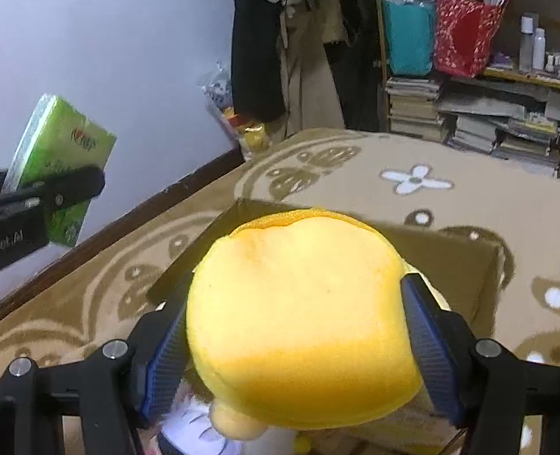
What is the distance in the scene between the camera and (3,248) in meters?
0.100

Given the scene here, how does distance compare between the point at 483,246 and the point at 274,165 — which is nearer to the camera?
the point at 483,246

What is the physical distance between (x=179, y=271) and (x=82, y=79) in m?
1.009

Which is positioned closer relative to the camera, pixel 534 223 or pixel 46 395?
pixel 46 395

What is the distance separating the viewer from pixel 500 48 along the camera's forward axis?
3.022 feet

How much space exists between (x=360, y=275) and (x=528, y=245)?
0.369 metres

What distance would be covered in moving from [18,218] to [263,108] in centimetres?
118.3

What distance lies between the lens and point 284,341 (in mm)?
94

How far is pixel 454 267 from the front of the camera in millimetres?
266

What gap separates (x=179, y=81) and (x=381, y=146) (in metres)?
0.902

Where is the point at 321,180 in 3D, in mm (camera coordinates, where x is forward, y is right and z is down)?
(546, 66, -73)

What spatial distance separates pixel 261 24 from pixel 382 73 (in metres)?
0.466

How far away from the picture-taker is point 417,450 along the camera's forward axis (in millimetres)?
214

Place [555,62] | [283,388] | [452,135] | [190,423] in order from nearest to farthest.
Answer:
[283,388]
[190,423]
[555,62]
[452,135]

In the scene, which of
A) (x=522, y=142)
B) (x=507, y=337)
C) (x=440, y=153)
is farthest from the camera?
(x=522, y=142)

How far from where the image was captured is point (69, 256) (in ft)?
3.699

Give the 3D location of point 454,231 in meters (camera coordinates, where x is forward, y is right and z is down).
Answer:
(0.399, 0.215, 0.009)

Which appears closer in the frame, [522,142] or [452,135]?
[522,142]

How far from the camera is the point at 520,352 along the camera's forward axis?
26.0 cm

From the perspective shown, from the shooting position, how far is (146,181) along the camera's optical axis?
1.281 meters

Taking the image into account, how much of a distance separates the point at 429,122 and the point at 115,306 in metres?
1.108

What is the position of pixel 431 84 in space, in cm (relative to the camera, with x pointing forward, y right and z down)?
(102.0, 50.4, -46.7)

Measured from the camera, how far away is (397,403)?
3.73 inches
